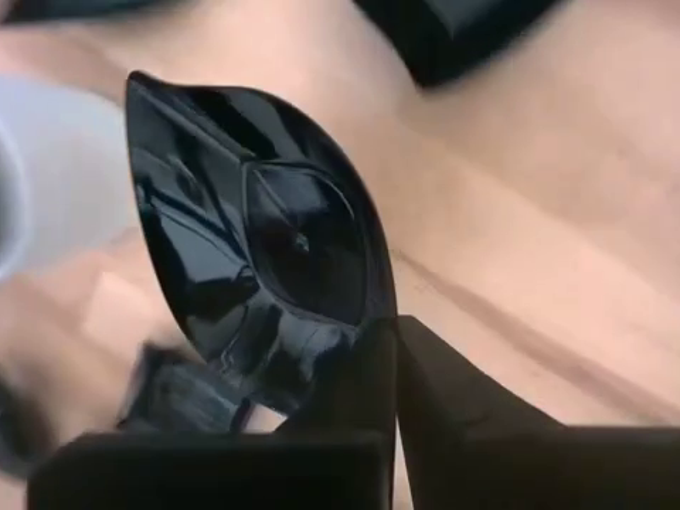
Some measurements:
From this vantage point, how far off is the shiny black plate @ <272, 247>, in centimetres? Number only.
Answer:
12.5
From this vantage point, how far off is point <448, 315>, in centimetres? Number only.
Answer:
20.7
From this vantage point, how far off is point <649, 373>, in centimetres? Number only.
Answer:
19.4
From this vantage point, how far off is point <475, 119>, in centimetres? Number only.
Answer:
18.3
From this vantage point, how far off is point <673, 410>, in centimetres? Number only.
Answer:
19.6
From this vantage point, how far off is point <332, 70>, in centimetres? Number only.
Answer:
19.0
